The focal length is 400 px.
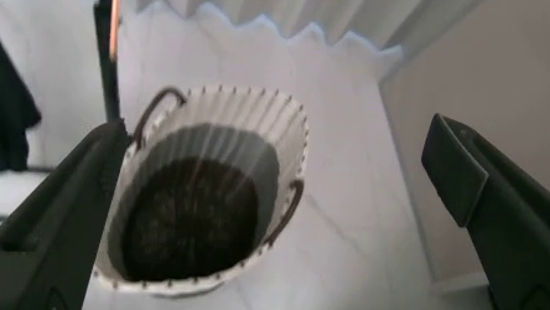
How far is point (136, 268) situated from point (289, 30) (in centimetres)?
97.9

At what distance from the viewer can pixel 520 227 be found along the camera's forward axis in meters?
0.138

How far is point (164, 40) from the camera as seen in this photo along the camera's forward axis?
1.370 meters

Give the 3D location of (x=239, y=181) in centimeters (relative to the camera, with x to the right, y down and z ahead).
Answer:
(-9.9, 7.2, 111.6)

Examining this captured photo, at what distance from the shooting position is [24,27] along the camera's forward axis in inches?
47.99

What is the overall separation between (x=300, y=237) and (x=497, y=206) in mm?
1109

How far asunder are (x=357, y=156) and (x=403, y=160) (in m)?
0.176

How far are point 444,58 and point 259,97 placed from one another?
0.775 metres

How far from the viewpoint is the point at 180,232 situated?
3.602 feet

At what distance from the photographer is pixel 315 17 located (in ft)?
4.903

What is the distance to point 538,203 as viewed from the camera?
0.142 meters

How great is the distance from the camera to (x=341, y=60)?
1580 mm

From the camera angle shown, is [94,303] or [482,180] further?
[94,303]

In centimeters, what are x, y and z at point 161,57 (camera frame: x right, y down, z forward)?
(-38.7, -33.2, 134.0)

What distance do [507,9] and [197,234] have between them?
1.077m

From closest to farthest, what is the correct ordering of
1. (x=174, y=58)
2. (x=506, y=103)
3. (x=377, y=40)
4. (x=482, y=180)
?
(x=482, y=180), (x=506, y=103), (x=174, y=58), (x=377, y=40)

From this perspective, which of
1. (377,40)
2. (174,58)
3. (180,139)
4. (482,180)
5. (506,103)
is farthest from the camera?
(377,40)

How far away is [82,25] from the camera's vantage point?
1.286 metres

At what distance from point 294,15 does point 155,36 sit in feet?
1.629

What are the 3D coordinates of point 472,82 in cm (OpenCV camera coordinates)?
(59.6, -22.1, 125.3)

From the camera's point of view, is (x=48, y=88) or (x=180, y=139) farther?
(x=48, y=88)

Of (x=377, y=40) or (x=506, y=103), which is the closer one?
(x=506, y=103)

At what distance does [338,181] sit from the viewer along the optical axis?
4.446 ft
